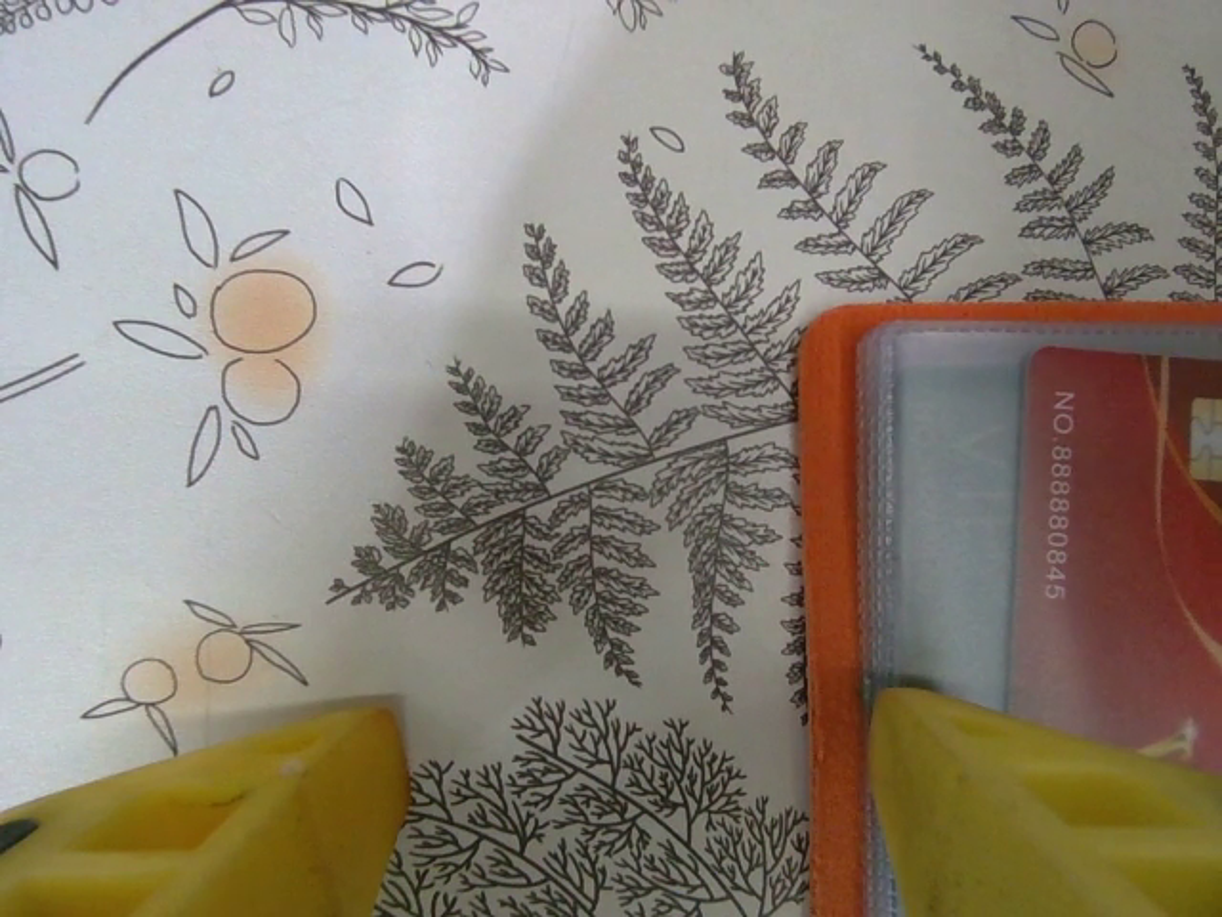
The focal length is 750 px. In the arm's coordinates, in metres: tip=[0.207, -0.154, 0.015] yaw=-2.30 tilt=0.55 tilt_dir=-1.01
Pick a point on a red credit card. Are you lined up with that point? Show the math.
Red credit card: at (1117, 581)
Where the gripper would land: (626, 723)
Offset right in the image ≈ 0.063 m
Offset up in the image ≈ 0.018 m
Image right, in the arm's axes = (cos(yaw), sin(yaw)) = (cos(-2.30), sin(-2.30)) = (-0.666, -0.746)
Image up, in the arm's axes = (-sin(yaw), cos(yaw)) = (0.746, -0.666)
Move = offset right * image right + offset up * image up = 0.063 * (-0.666, -0.746) + 0.018 * (0.746, -0.666) = (-0.029, -0.059) m
Target = tip + move = (0.207, -0.154) + (-0.029, -0.059) = (0.178, -0.213) m
Length of the move = sqrt((-0.029)^2 + (-0.059)^2) = 0.066 m
Lined up (within 0.02 m)? 0.066 >= 0.02, so no
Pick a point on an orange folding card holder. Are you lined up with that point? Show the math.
Orange folding card holder: at (829, 344)
Where the gripper would land: (626, 723)
Offset right in the image ≈ 0.027 m
Offset up in the image ≈ 0.049 m
Image right, in the arm's axes = (cos(yaw), sin(yaw)) = (cos(-2.30), sin(-2.30)) = (-0.666, -0.746)
Image up, in the arm's axes = (-sin(yaw), cos(yaw)) = (0.746, -0.666)
Move = offset right * image right + offset up * image up = 0.027 * (-0.666, -0.746) + 0.049 * (0.746, -0.666) = (0.019, -0.053) m
Target = tip + move = (0.207, -0.154) + (0.019, -0.053) = (0.226, -0.207) m
Length of the move = sqrt(0.019^2 + (-0.053)^2) = 0.056 m
Lined up (within 0.02 m)? 0.056 >= 0.02, so no
